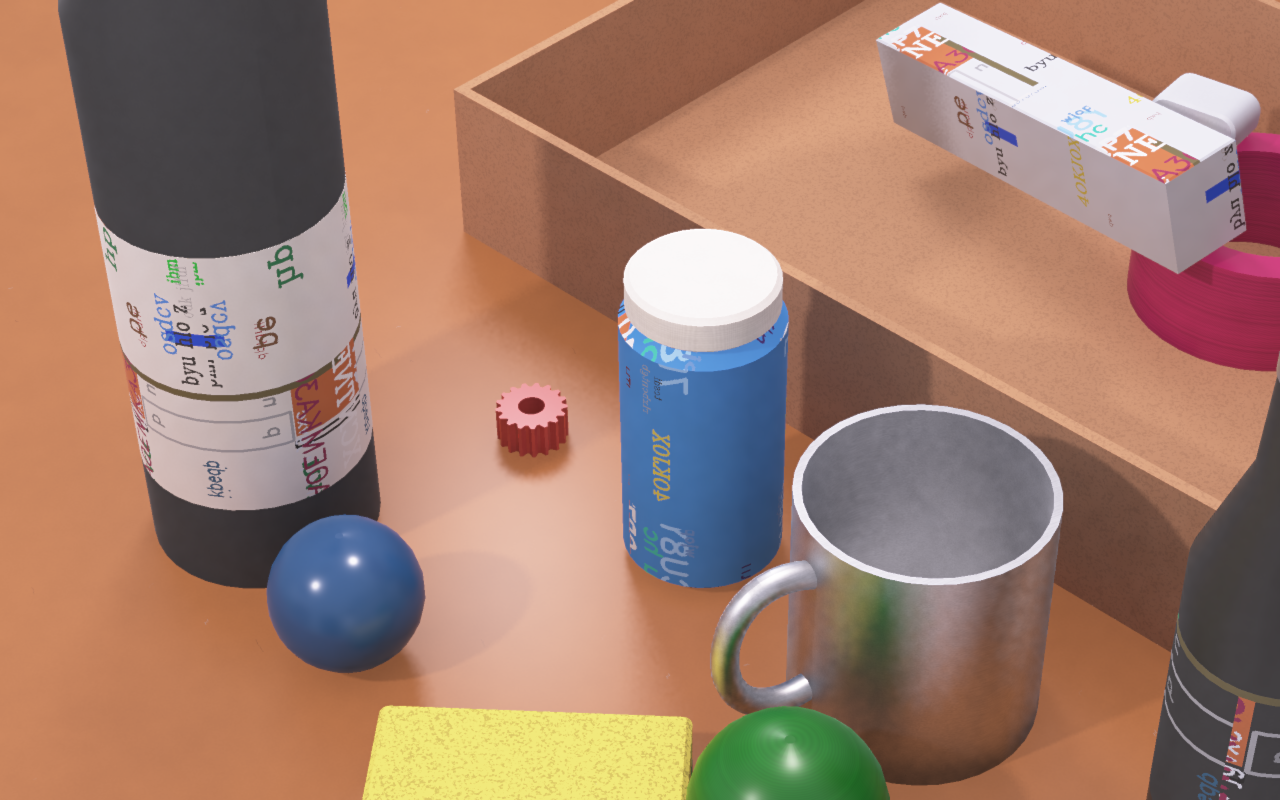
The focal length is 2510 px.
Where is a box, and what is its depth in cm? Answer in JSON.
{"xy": [1065, 136], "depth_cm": 101.9}
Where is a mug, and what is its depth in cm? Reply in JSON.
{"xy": [902, 636], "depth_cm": 82.5}
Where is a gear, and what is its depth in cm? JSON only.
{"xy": [532, 420], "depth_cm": 99.9}
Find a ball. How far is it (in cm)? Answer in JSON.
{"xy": [345, 594], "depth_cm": 87.8}
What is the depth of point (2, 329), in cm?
107.3
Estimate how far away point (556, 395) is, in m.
1.011
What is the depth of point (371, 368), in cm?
105.0
